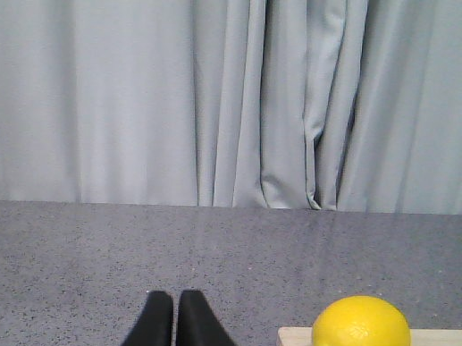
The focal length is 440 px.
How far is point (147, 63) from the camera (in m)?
0.651
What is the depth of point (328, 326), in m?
0.348
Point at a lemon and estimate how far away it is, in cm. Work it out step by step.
Pixel: (361, 333)
Endpoints: (312, 340), (410, 340)
Size in the image = 410 − 312 = 98 px
Physical size ≈ 7.4 cm
Distance from the camera = focal length × physical size / size in the image = 440 × 7.4 / 98 = 33.2 cm
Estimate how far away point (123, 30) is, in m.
0.637
